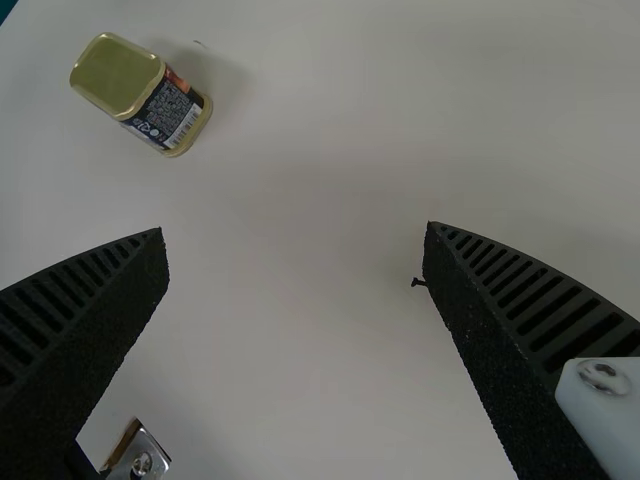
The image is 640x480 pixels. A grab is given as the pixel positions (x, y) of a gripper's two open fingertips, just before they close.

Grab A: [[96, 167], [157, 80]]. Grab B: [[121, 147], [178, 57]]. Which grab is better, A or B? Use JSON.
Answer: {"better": "B", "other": "finger_hits_object"}

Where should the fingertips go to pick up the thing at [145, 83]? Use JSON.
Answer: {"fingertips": [[116, 137], [172, 59]]}

